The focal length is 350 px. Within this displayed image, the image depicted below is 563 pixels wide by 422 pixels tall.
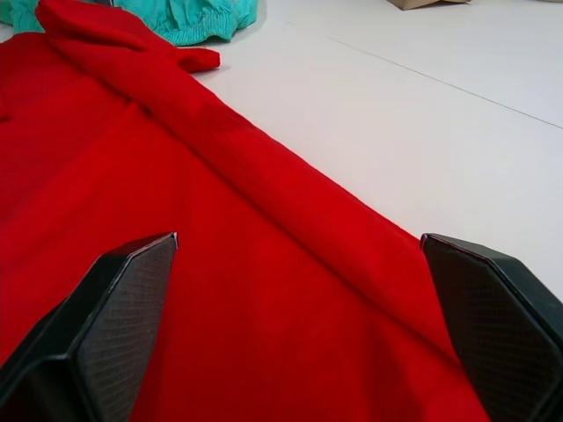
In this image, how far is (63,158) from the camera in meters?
0.200

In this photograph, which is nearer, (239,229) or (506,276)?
(506,276)

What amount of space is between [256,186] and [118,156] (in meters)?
0.090

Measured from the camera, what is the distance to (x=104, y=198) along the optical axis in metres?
0.181

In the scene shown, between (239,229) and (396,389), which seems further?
(239,229)

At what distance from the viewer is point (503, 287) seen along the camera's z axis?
0.213 ft

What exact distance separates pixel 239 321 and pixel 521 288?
9.0cm

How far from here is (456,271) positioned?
8.1 cm

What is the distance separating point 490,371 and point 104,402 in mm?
74

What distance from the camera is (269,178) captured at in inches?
7.17

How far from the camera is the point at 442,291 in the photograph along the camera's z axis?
9.0 cm

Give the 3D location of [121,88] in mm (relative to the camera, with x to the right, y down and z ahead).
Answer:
(-116, -87, 247)

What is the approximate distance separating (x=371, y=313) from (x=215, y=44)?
1.036 feet

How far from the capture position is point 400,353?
0.375ft

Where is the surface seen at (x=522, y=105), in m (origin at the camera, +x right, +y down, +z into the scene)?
(0.173, -0.074, 0.245)

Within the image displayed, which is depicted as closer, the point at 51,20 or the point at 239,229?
the point at 239,229

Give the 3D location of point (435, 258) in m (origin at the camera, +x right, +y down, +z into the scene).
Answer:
(0.042, 0.013, 0.093)

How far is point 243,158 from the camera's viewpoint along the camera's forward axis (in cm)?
19.2

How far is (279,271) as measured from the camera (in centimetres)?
14.8

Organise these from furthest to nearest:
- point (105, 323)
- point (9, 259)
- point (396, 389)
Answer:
point (9, 259), point (396, 389), point (105, 323)

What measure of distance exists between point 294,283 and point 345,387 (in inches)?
1.78

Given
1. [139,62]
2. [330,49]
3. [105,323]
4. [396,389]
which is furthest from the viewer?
[330,49]

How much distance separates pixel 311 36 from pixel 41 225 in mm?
310
